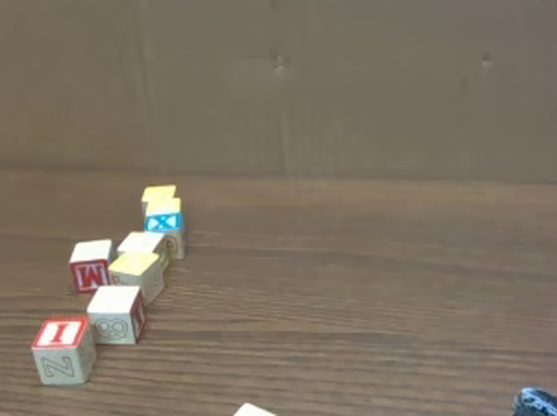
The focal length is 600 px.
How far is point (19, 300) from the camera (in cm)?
48.2
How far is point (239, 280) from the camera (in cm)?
47.6
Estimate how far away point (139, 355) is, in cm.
40.2
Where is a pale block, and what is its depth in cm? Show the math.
Location: (117, 304)
Edge pixels: (116, 285), (116, 342)
Span in pixels = 342 - 285 = 57 px
Physical span ~ 3.9 cm
Depth = focal length * physical span / span in pixels = 600 * 3.9 / 57 = 41.1 cm
